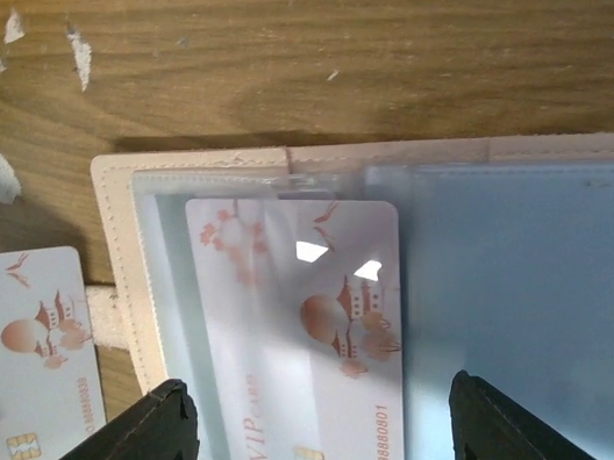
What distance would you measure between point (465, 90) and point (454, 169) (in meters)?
0.02

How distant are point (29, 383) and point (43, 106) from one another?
0.09 meters

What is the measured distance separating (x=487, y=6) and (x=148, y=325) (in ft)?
0.39

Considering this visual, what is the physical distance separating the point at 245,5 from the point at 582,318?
9.9 cm

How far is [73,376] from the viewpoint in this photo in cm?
15.2

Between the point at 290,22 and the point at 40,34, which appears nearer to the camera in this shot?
the point at 290,22

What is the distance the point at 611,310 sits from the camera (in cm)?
8.7

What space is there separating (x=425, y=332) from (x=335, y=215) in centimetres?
3.4

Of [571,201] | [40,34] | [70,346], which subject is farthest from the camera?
[70,346]

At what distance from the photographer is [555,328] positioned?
92 mm

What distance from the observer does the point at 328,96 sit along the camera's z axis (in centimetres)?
10.3

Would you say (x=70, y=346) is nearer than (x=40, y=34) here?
No

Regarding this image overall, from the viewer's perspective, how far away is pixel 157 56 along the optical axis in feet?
0.38

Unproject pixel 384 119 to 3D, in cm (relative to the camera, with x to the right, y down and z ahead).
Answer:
(1.7, -2.4, 10.0)

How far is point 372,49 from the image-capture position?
97 mm

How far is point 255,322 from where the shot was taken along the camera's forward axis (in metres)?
0.12

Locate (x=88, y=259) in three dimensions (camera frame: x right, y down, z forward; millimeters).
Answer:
(-69, 9, 145)

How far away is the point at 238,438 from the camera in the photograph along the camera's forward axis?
0.13 meters

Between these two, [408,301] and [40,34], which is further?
[40,34]

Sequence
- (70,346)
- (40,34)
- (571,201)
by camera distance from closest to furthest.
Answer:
(571,201) → (40,34) → (70,346)

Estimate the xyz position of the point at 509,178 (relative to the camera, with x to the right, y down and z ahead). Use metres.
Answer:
(0.040, -0.010, 0.089)

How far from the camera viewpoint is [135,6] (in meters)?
0.12

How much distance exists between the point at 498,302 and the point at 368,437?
4.9cm
